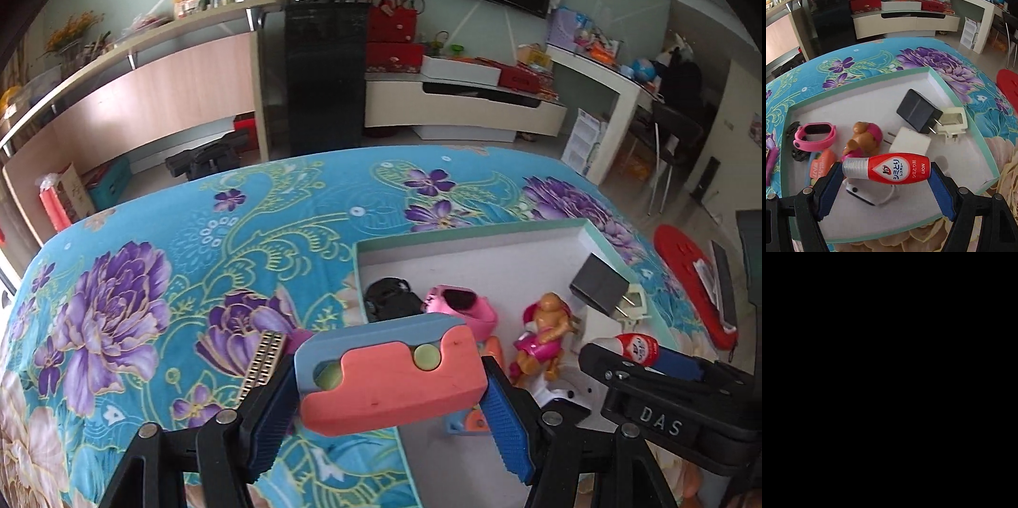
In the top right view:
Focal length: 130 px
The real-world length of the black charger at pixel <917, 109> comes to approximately 0.056m.
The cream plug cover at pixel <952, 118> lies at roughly 0.176m from the camera.
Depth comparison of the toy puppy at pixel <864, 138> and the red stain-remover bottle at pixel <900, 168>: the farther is the toy puppy.
